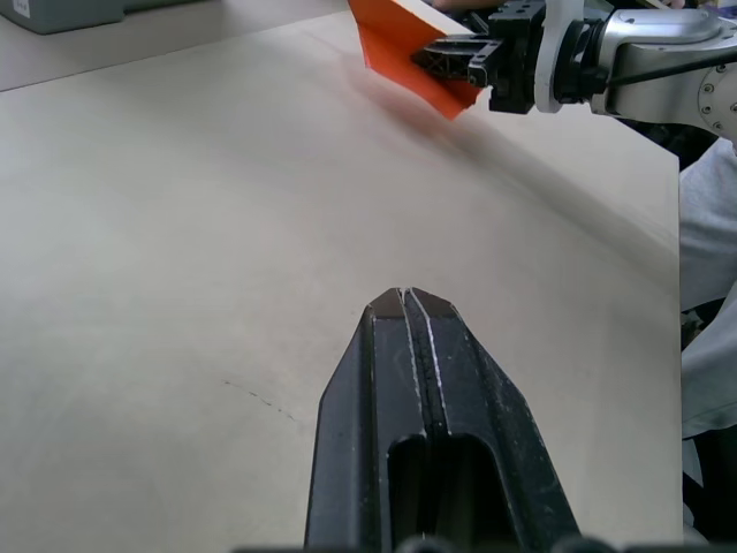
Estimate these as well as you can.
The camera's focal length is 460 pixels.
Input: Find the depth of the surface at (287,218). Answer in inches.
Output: 9.8 inches.
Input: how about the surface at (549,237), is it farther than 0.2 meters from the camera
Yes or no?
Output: Yes.
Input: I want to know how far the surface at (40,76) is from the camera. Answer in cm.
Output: 26.1 centimeters.
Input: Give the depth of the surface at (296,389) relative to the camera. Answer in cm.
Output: 18.4 centimeters.
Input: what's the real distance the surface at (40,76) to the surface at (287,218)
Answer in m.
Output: 0.170 meters.
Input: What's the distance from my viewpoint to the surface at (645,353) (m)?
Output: 0.278 meters.
